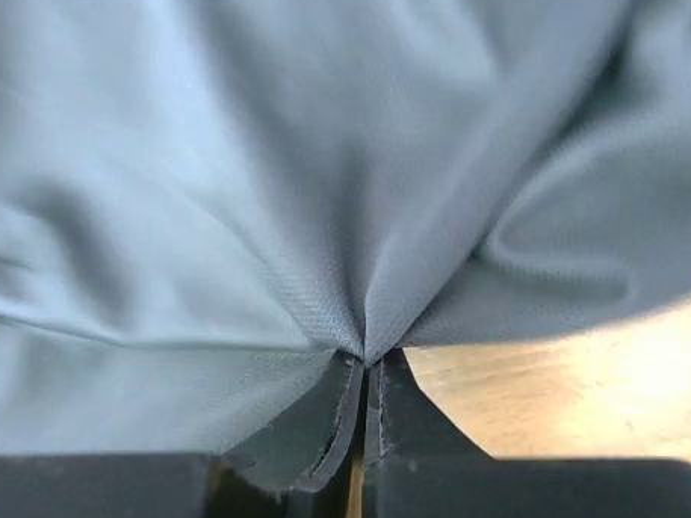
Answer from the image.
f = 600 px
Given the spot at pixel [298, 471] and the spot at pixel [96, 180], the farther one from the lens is the spot at pixel [96, 180].
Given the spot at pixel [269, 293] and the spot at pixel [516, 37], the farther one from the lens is the spot at pixel [269, 293].
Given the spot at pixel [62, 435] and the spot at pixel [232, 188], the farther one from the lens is the spot at pixel [62, 435].
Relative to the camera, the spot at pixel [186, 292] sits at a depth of 22.2 centimeters.
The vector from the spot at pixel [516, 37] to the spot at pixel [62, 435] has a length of 22.6 centimeters.
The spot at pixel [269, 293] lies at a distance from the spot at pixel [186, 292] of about 3.4 centimeters.
